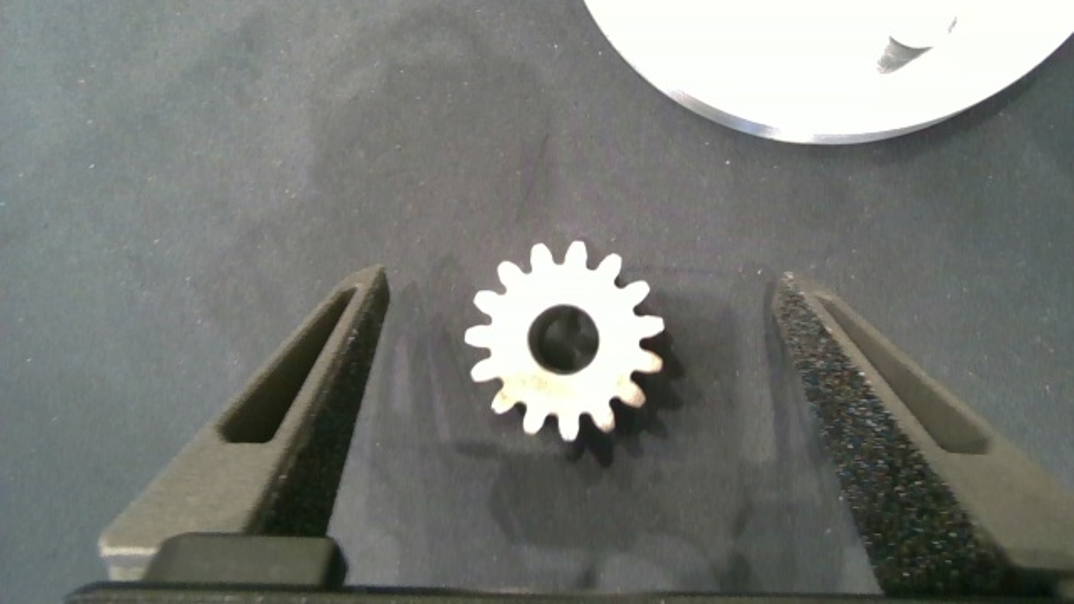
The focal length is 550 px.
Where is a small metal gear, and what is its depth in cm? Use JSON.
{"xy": [561, 291], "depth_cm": 11.6}
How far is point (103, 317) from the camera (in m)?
0.150
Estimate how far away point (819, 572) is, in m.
0.134
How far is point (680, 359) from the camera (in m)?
0.139
